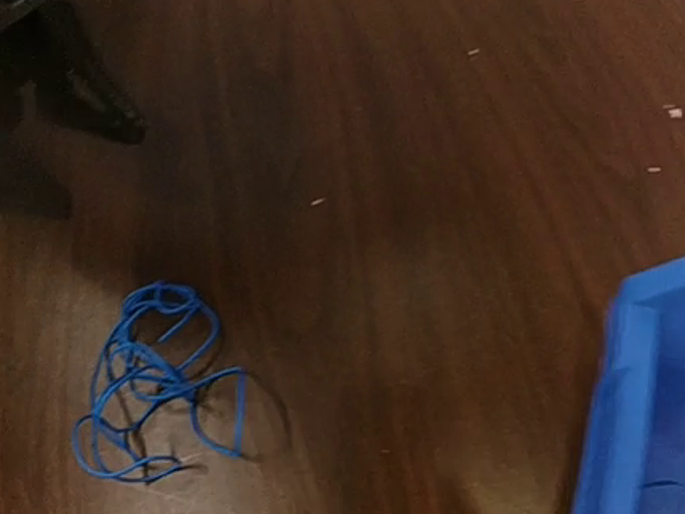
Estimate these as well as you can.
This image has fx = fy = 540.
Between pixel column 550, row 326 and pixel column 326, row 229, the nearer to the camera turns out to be pixel column 550, row 326.
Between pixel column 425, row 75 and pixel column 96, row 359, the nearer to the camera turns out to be pixel column 96, row 359.
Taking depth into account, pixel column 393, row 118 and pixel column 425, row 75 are 4.2 cm apart.
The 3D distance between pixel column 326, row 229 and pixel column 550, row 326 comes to 13.0 cm.
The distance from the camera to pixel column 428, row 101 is 32.7 cm.
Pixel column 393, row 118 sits 32.6 cm from the camera.
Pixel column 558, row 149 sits 29.7 cm from the camera.
